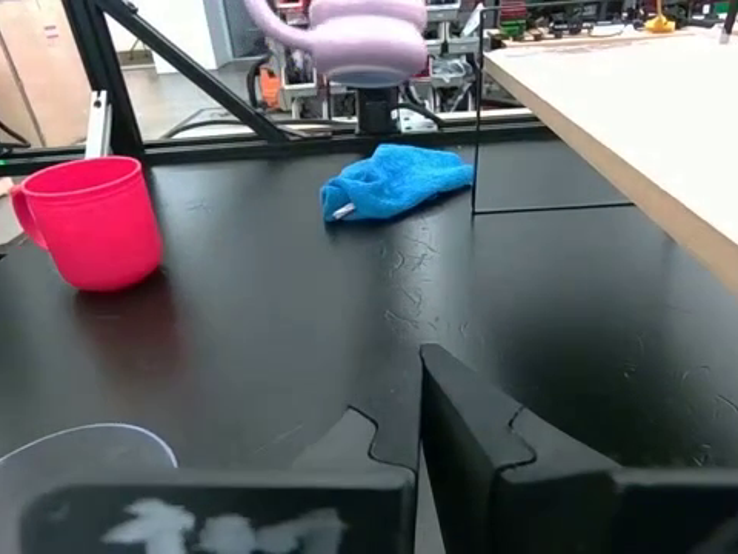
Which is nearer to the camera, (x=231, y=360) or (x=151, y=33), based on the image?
(x=231, y=360)

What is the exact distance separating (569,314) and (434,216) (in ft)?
0.616

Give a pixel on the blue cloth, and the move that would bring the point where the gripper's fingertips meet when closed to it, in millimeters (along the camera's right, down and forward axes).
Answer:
[397, 182], offset (19, -116, 403)

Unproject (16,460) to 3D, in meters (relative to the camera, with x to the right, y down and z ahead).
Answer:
(-0.116, 0.060, 0.161)

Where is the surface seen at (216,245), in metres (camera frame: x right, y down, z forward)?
(-0.146, -0.030, 0.473)

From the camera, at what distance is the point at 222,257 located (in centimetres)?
45.1

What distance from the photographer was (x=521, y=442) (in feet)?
0.204

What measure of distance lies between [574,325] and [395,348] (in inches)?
4.73

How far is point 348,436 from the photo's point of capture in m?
0.066

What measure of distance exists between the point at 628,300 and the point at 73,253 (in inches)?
16.27

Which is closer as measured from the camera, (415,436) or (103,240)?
(415,436)

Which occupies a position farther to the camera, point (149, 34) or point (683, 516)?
point (149, 34)

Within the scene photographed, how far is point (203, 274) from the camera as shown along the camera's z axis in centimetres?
42.5

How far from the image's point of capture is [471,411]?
7.2 cm

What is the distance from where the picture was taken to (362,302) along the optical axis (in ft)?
1.227

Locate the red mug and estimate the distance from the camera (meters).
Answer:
[97,223], 0.373 meters

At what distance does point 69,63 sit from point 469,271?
3.780 m

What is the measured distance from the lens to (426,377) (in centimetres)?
8.6

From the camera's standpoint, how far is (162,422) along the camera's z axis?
282mm
